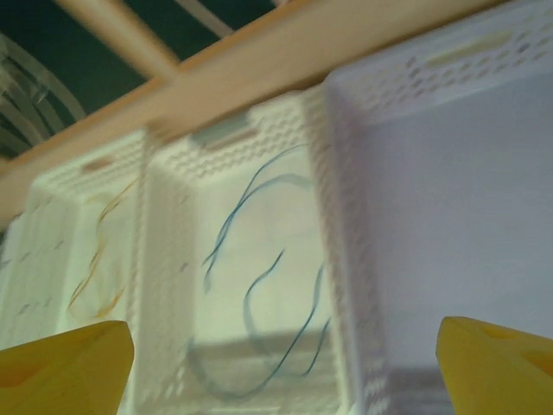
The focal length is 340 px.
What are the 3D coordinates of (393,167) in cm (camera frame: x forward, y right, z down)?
(35.5, 12.2, -4.6)

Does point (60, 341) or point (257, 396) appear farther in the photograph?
point (257, 396)

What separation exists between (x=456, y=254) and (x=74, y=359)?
0.306 metres

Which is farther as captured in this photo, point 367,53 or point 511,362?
point 367,53

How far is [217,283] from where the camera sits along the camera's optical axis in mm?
408

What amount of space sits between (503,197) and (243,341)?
289 mm

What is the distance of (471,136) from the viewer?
1.077ft

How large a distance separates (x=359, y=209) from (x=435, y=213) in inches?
2.77

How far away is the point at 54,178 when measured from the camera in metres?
0.541

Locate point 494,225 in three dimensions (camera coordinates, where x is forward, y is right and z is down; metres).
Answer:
(0.294, 0.190, 0.012)

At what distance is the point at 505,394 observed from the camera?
6.6 cm

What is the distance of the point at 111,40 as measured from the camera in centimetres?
37.2

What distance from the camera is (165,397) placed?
337 millimetres

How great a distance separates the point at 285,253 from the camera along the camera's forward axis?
1.243 ft

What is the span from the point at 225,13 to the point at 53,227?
1.459ft

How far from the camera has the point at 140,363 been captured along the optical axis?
1.083ft

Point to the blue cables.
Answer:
(249,294)

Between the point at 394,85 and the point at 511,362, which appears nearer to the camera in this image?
the point at 511,362

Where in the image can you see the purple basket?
[458, 198]
